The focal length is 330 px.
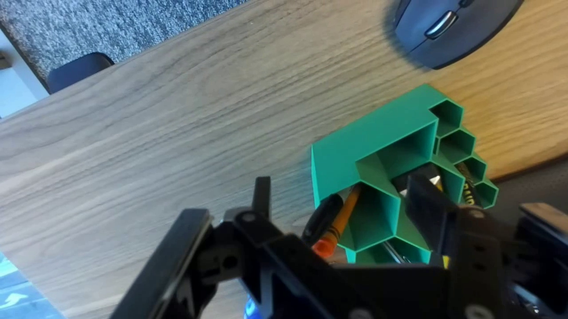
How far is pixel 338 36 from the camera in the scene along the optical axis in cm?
24.7

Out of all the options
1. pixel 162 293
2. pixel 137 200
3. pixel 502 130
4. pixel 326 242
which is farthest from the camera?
pixel 137 200

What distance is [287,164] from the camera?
0.30 m

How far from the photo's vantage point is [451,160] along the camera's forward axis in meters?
0.24

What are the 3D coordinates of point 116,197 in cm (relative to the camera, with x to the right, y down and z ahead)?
(-16.6, 3.8, 32.3)

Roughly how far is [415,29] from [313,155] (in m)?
0.12

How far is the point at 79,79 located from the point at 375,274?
0.31 metres

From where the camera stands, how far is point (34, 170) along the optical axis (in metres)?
0.32

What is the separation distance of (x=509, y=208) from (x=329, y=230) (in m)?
0.18

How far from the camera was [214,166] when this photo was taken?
0.988 feet

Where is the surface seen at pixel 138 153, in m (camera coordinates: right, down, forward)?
(-0.133, -0.006, 0.300)

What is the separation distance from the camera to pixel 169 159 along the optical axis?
30.1 centimetres

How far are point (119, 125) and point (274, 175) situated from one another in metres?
0.14

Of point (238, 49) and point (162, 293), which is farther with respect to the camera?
point (238, 49)

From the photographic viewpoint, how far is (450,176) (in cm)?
23.8

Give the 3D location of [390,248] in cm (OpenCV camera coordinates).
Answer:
(8.4, 7.0, 25.4)

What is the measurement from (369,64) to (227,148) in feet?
0.46

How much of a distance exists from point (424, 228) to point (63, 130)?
1.003 feet

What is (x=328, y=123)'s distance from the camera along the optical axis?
0.28 m

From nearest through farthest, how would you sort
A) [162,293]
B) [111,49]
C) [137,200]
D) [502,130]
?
[162,293]
[502,130]
[137,200]
[111,49]

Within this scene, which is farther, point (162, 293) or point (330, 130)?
point (330, 130)

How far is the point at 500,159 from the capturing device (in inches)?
11.08

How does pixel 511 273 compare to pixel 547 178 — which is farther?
pixel 547 178
